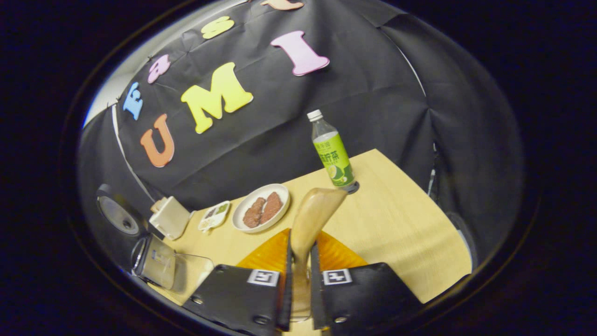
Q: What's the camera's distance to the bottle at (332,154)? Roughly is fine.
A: 13 inches.
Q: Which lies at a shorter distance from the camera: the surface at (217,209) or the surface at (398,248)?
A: The surface at (398,248).
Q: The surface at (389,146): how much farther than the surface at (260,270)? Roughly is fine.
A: 21 inches.
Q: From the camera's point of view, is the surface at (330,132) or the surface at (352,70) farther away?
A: The surface at (352,70).
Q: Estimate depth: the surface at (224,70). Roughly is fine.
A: 19 inches.
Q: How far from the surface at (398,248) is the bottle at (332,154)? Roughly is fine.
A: 10 inches.
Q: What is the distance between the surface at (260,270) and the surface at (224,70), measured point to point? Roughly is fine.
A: 32 inches.
